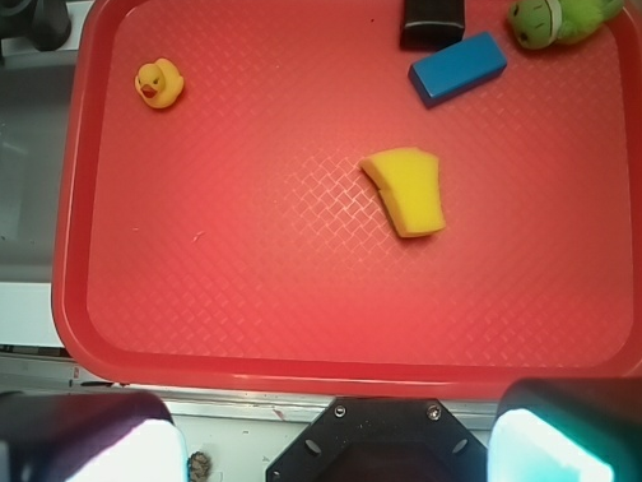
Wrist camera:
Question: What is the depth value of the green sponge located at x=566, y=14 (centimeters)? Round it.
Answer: 27 cm

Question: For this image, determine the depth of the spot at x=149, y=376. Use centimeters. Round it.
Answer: 27 cm

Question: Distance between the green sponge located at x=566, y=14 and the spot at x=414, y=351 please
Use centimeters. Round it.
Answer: 24 cm

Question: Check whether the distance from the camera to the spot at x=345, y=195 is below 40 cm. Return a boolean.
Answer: true

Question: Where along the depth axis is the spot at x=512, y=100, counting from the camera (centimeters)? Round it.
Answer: 29 cm

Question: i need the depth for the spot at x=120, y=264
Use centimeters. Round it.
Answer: 29 cm

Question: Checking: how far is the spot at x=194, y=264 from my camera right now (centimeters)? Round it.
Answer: 29 cm

